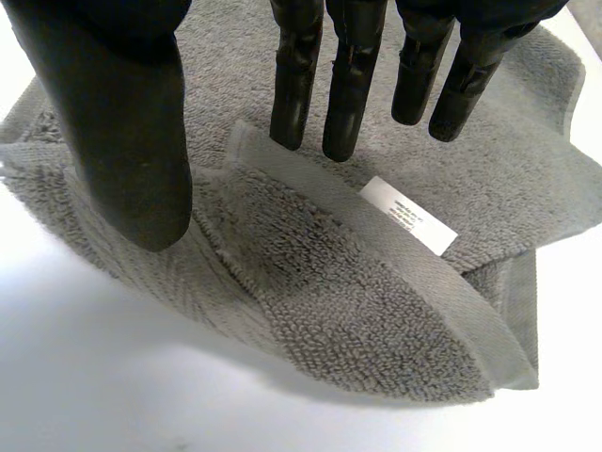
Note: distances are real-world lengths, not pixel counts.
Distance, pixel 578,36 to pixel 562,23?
1.4 in
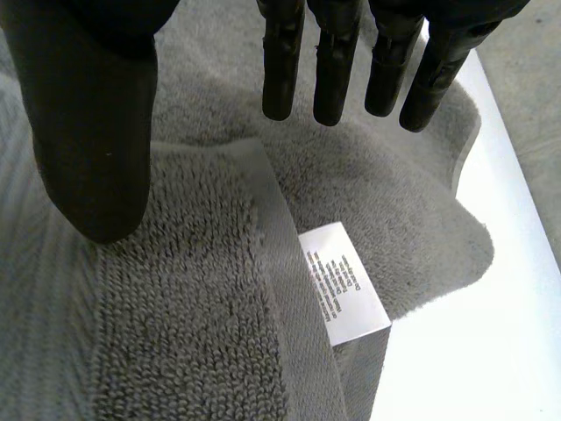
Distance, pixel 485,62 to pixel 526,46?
2.6 in
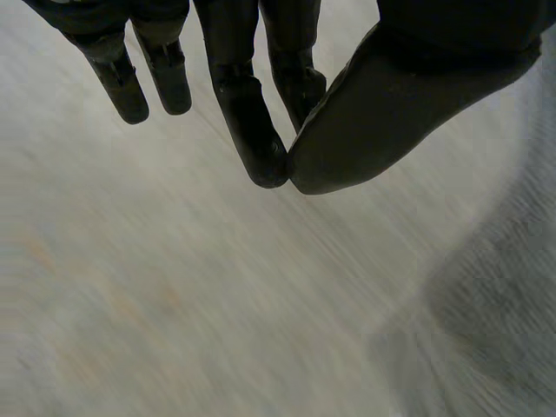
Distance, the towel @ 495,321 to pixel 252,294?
16.3 in
